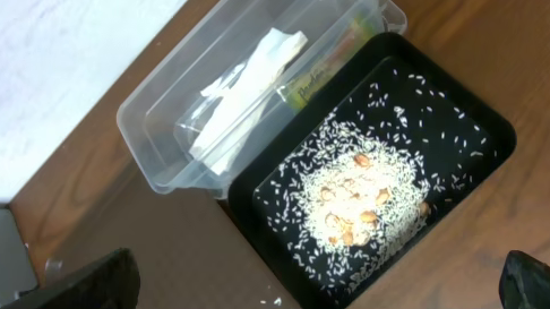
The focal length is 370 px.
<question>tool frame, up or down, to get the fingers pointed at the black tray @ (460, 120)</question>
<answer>down</answer>
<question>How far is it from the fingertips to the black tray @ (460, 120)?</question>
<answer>33.6 centimeters</answer>
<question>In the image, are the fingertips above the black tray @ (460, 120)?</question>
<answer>no</answer>
